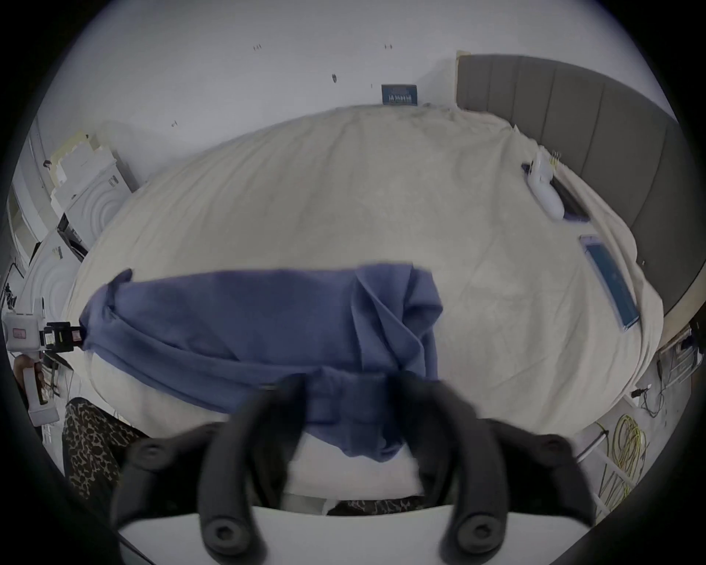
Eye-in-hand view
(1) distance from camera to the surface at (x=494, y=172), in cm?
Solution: 26.4
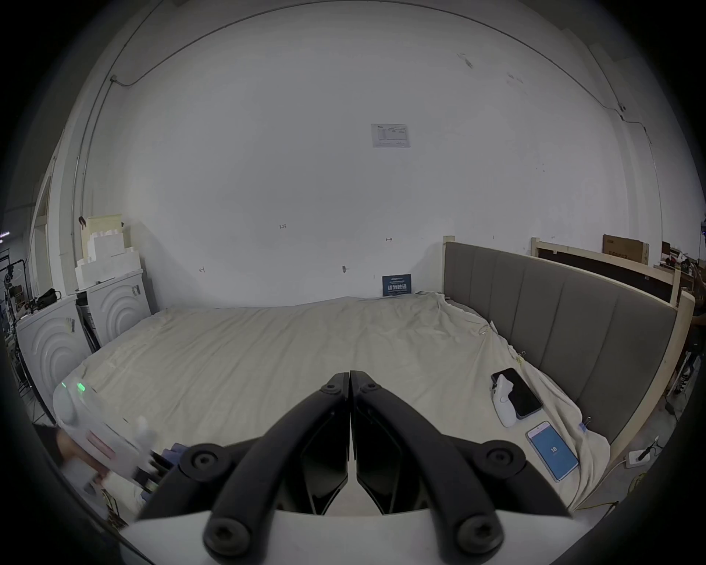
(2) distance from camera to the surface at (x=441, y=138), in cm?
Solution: 101.7
